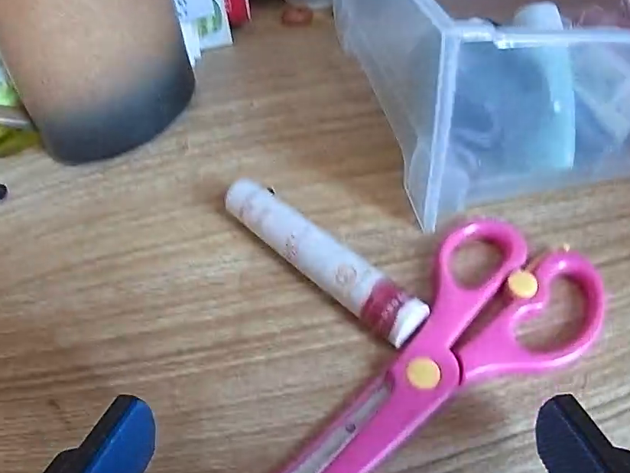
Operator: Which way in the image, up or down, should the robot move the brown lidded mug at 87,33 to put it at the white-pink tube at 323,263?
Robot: down
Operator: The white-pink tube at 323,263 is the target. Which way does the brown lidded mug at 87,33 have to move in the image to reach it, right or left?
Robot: right
